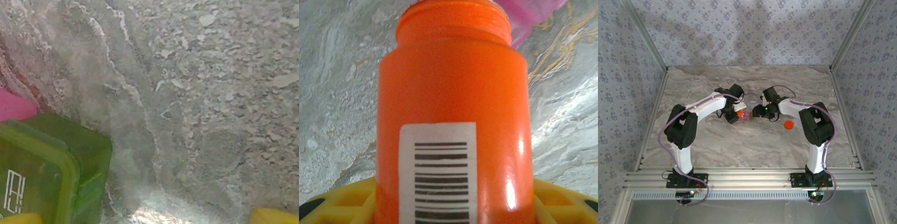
The surface at x=164, y=213 is how far from the surface at x=247, y=158? No need to be exact. ~3 centimetres
Estimate how far from the lens the surface at x=164, y=213 is. No need to be exact. ~11 centimetres
The surface at x=3, y=31 from the surface at x=142, y=62, distance? No need to be exact. ~5 centimetres
What is the depth value of the surface at x=142, y=62? No need to be exact. ~10 centimetres
Measure the surface at x=102, y=71 to the surface at x=43, y=111, straight line. No need to be exact. ~3 centimetres
nearer the camera? the surface at x=247, y=158 or the surface at x=3, y=31 the surface at x=247, y=158
